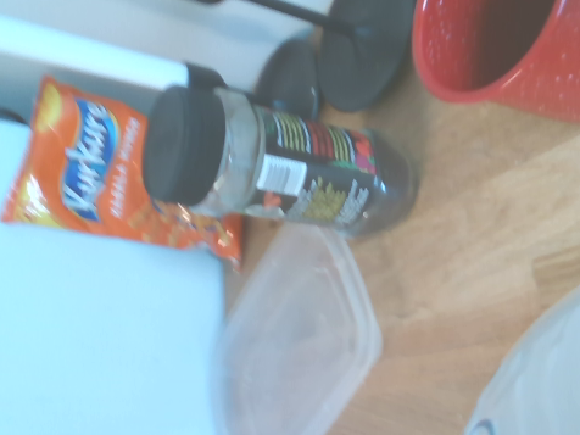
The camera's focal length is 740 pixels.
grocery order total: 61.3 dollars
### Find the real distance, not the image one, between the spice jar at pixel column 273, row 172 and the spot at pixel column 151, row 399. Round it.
Straight line: 28 cm.

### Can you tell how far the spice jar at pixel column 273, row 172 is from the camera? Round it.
Around 40 cm.

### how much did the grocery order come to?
the grocery order came to 61.3 dollars.

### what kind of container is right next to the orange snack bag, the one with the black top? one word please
jar

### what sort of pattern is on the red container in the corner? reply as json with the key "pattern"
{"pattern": "white speckles"}

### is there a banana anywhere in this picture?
no, there isn't

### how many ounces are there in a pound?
16 ounces

